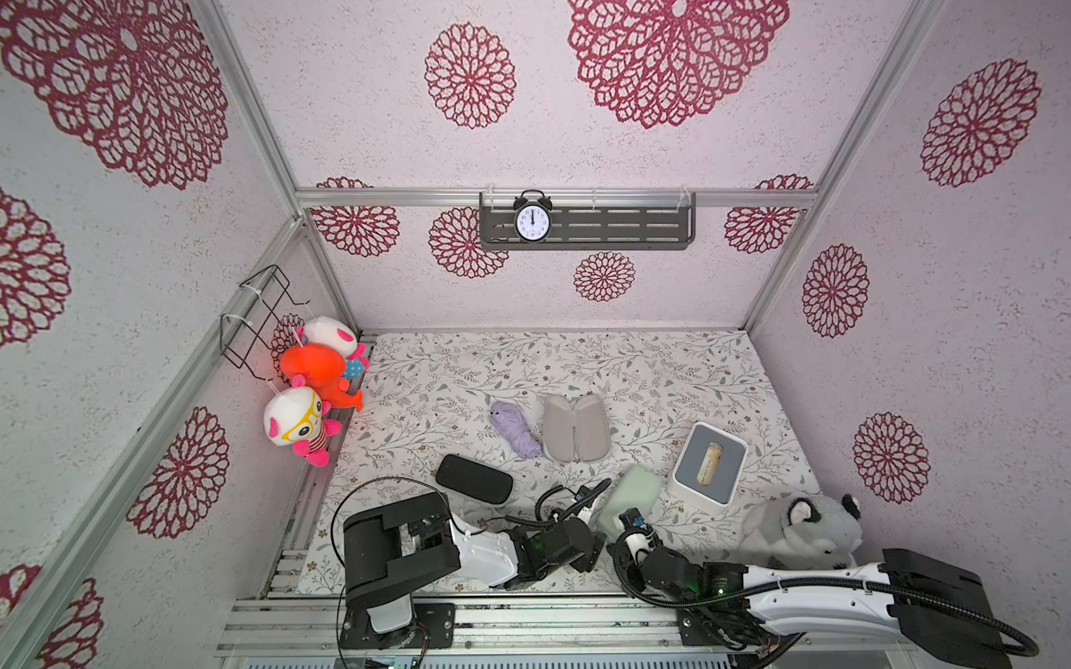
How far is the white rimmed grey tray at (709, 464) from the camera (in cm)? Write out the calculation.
Edges: (679, 451), (739, 476)
Physical size ≈ 13.5 cm
Apparent size = √((739 - 679)² + (476 - 451)²) = 65 px
Focal length ≈ 420 px
Depth = focal length × physical size / apparent size = 420 × 13.5 / 65 = 87.2 cm
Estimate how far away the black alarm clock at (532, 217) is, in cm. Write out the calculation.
Edges: (532, 190), (532, 244)
Physical size ≈ 12.6 cm
Apparent size = 244 - 190 = 54 px
Depth = focal length × physical size / apparent size = 420 × 12.6 / 54 = 98.0 cm
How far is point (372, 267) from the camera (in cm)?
111.1
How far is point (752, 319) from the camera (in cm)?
123.1
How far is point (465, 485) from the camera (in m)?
0.907
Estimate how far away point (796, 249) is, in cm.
104.0
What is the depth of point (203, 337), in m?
0.708
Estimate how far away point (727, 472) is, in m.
0.918
